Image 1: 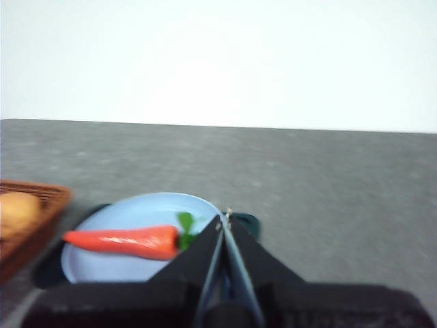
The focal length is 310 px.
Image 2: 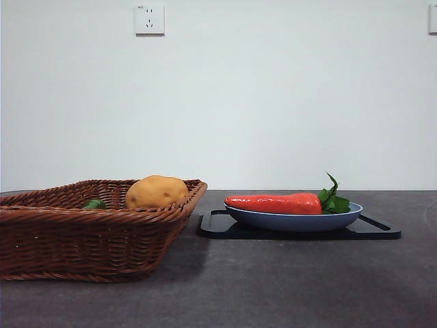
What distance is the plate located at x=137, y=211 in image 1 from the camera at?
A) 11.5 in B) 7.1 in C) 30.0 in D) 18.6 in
D) 18.6 in
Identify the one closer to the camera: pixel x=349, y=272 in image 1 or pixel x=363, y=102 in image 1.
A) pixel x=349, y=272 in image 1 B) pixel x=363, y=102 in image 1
A) pixel x=349, y=272 in image 1
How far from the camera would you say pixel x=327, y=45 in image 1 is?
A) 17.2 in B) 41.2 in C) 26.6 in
C) 26.6 in
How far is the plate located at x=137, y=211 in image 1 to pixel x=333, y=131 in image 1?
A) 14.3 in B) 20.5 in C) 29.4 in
B) 20.5 in
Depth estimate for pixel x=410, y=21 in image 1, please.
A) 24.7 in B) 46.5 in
A) 24.7 in
